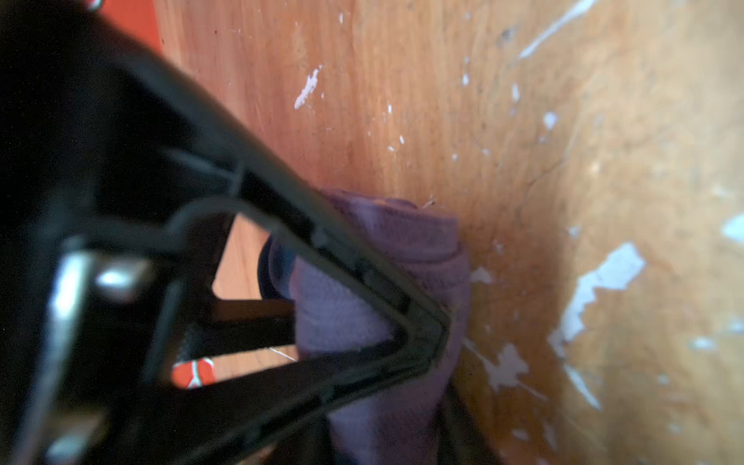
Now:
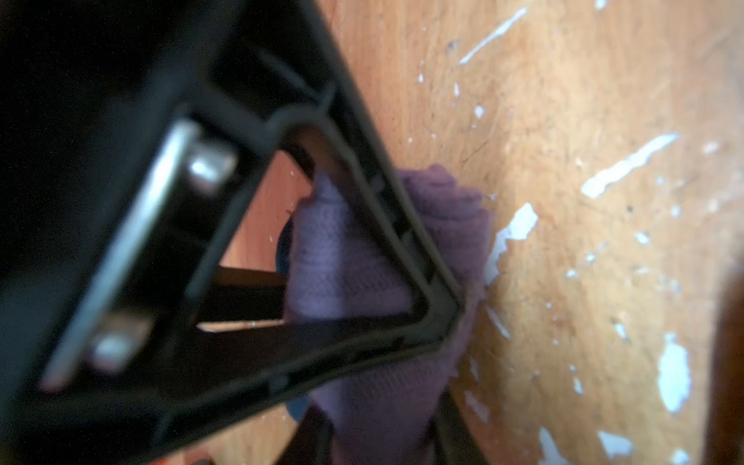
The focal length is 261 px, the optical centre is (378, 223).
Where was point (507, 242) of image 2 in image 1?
[596, 290]
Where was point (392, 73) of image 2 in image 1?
[429, 75]
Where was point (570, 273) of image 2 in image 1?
[700, 343]
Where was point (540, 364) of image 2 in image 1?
[650, 451]
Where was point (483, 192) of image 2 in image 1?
[558, 225]
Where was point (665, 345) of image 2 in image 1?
out of view
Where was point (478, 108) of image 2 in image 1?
[548, 115]
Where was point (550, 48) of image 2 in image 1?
[667, 25]
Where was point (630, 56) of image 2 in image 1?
out of view
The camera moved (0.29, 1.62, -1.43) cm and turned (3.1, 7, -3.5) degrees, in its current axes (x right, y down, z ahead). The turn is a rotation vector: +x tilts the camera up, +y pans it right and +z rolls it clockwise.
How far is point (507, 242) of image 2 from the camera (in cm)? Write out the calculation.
In image 1: (596, 290)
Lens distortion: small
Corrected for the turn = (596, 290) rotated by (-3.1, -7, 3.5) degrees = (545, 310)
Disparity in y = 310 - 242 = 68 px
Pixels from centre = 310 - 223 = 87 px
Depth = (focal length * move down - pixels from centre * move ahead) / disparity = (261 * 1.62 - 87 * (-1.43)) / 68 = (422.82 - (-124.41)) / 68 = 547.23 / 68 = 8.0 cm
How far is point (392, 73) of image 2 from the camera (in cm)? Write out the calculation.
In image 1: (429, 75)
Lens distortion: small, but non-square pixels can throw off triangulation
Estimated depth: about 10.5 cm
